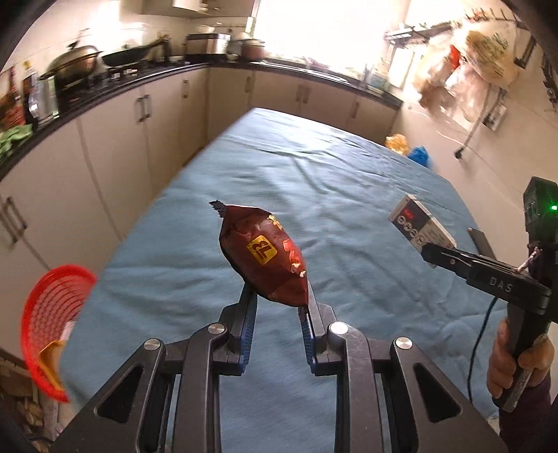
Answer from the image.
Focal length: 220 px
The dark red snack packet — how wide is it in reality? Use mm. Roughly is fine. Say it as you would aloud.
thirty-two millimetres
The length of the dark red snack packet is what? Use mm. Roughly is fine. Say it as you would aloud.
sixty millimetres
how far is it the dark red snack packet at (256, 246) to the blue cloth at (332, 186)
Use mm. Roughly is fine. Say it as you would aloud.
two hundred seventy-two millimetres
